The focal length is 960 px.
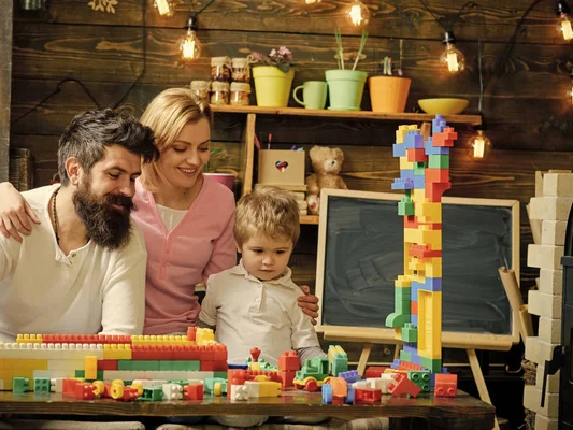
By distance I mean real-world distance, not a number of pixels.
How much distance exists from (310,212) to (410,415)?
2273mm

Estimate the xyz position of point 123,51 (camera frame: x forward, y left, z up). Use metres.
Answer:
(4.12, 0.70, 0.70)

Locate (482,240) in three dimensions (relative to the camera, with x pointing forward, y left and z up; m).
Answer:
(4.02, -0.82, -0.11)

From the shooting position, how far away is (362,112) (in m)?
4.04

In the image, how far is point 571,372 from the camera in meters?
3.01

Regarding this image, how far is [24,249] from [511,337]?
2157 millimetres

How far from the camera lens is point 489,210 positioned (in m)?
4.05

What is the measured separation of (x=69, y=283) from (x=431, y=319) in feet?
3.08

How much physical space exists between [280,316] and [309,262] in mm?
1612

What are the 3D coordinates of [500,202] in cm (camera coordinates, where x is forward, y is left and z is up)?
(405, -90, 5)

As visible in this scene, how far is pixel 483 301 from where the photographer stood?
3.92m

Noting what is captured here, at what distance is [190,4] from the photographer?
4.13 m

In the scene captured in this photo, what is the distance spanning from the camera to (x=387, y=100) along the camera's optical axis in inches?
161

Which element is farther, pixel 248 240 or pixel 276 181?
pixel 276 181

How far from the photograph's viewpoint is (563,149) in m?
4.40

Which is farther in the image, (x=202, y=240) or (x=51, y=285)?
(x=202, y=240)

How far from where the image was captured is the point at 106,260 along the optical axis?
246cm

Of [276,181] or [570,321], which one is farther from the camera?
[276,181]

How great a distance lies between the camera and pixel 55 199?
2493mm

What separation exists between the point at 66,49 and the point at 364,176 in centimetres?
141

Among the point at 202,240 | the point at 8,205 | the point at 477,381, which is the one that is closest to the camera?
the point at 8,205

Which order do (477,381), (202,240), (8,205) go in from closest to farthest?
(8,205) < (202,240) < (477,381)

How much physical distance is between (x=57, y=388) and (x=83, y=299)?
0.59 metres
